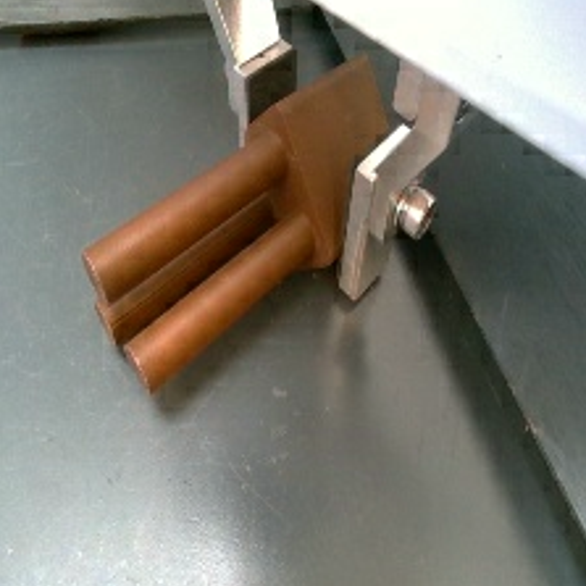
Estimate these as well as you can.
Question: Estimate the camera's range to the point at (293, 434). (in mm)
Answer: 116 mm, roughly.

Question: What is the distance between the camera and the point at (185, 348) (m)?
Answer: 0.109 m from the camera.

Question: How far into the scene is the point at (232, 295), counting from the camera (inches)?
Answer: About 4.7 in from the camera.

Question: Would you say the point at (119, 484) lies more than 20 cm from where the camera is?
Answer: no

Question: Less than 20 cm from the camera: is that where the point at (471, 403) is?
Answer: yes

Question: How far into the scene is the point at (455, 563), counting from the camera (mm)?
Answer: Approximately 103 mm.

